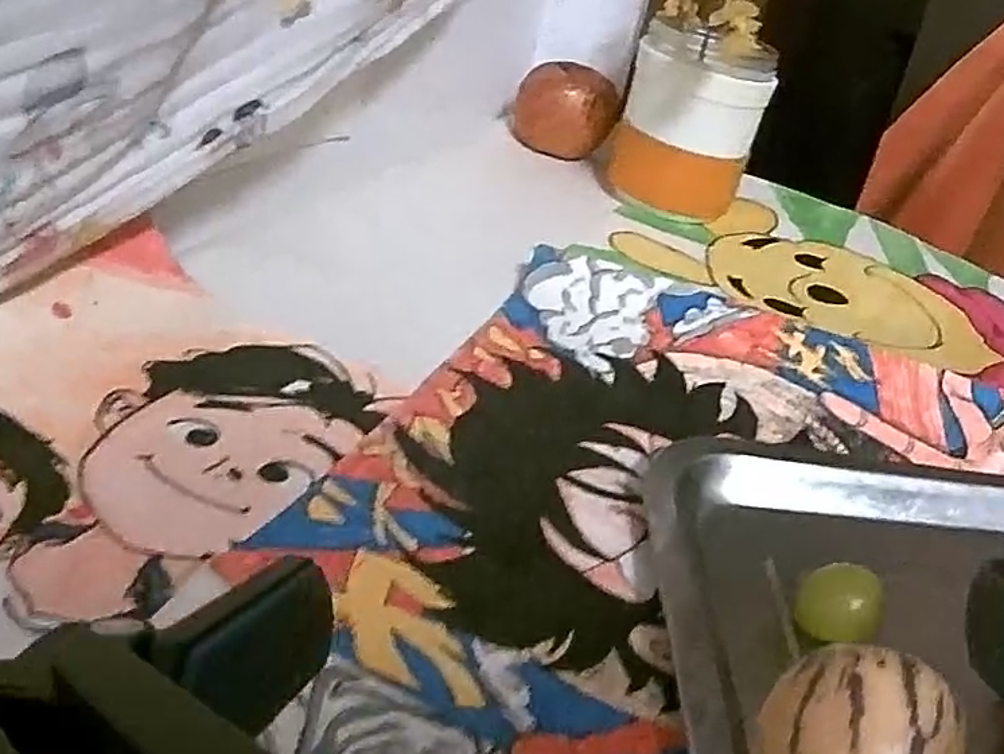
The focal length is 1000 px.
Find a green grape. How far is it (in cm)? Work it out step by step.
Position in the image: (837, 598)
Edge pixels: (794, 603), (883, 603)
Size in pixels = 883 - 794 = 89 px
Actual size ~ 2.7 cm
Depth = focal length * actual size / size in pixels = 1000 * 2.7 / 89 = 30.3 cm
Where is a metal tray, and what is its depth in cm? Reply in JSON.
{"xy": [740, 519], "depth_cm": 33.7}
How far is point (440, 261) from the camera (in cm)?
45.0
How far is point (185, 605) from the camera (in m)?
0.216
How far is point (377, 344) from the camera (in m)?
0.373
